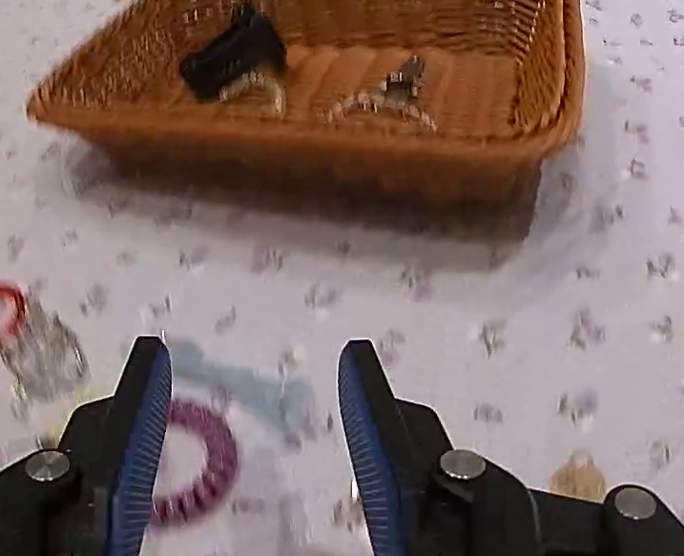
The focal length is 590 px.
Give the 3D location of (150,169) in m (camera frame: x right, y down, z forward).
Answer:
(-0.107, -0.060, 0.312)

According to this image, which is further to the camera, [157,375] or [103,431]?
[157,375]

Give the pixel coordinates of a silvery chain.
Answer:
(49, 358)

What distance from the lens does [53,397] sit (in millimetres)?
215

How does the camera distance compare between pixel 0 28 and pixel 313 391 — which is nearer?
pixel 313 391

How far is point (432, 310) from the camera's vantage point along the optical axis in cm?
22.8

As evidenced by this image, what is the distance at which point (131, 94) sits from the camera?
0.343 meters

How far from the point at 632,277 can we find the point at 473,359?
0.254ft

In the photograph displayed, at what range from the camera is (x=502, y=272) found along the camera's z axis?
9.24 inches

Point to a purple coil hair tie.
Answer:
(201, 467)

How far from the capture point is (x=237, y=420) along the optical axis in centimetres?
20.5

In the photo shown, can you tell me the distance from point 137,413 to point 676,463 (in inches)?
6.62

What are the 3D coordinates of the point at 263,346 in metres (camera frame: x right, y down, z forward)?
(-0.030, 0.027, 0.228)

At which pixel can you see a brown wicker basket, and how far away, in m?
[554, 67], 0.230 m

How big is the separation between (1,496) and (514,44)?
1.122 ft

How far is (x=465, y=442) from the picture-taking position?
0.188 m

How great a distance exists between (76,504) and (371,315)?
0.168 m

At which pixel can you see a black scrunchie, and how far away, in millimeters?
(235, 62), 299 millimeters

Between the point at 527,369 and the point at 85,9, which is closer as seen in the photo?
the point at 527,369

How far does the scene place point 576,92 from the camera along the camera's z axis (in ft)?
0.693

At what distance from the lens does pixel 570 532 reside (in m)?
0.076
